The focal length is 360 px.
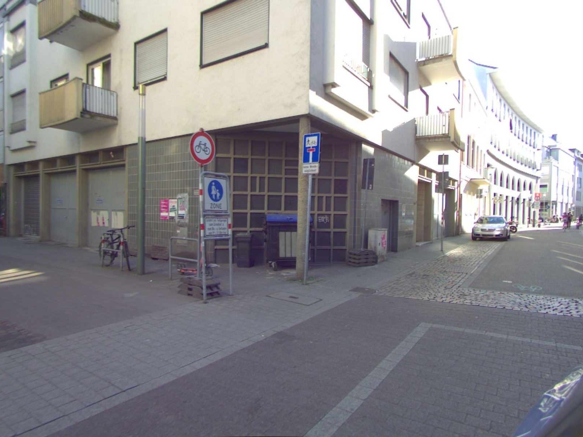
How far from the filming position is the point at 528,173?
58841 mm

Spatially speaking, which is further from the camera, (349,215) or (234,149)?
(349,215)

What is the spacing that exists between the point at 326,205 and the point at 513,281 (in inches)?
192

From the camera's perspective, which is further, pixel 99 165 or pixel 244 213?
pixel 99 165

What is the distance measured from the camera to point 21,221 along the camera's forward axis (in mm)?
18215

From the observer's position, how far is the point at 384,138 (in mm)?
12052

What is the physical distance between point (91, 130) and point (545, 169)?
86.4 metres

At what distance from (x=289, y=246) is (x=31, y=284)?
5.84m

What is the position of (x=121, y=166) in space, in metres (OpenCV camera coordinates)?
(-6.27, -1.85, 12.93)

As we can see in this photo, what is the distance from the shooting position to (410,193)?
49.5ft

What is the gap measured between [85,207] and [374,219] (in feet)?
37.1

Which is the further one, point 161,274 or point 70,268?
point 70,268

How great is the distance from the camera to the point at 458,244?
1760 cm

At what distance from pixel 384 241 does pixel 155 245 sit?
719 cm

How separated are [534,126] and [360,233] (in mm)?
63868

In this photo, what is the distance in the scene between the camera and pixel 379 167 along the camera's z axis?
11996mm

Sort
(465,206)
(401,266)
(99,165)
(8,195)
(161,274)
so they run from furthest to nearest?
(465,206) → (8,195) → (99,165) → (401,266) → (161,274)

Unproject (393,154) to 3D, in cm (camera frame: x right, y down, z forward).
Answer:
(365, -220, 1328)

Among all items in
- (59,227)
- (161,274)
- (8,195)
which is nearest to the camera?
(161,274)

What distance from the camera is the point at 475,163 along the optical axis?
97.9 ft

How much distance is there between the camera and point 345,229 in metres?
10.9

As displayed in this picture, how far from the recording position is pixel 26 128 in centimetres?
1582

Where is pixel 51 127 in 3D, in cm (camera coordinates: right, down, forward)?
(-883, -323, 1268)
